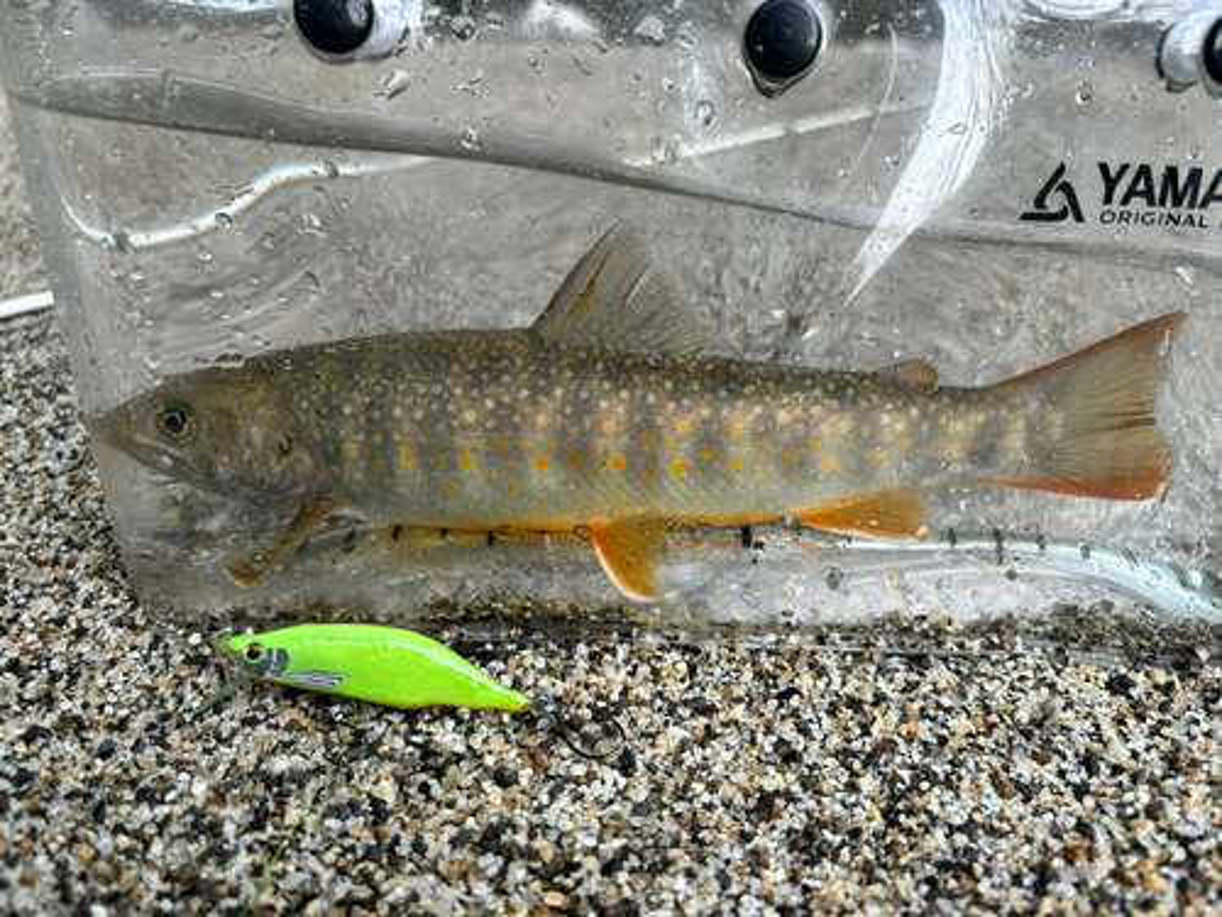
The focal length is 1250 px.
Check: the fish seen at (636, 431) nearer than 40 centimeters to camera?
Yes.

How far is the fish seen at (636, 431) from the fishing lure seen at (370, 666), in cm?
6.3

which one is more distant the point at (424, 248) or the point at (189, 764)
point at (424, 248)

What distance is there between the point at (284, 382) and the point at (729, 566), in cm?
9.4

Which is closer: the point at (729, 566), the fishing lure seen at (370, 666)?
fishing lure seen at (370, 666)

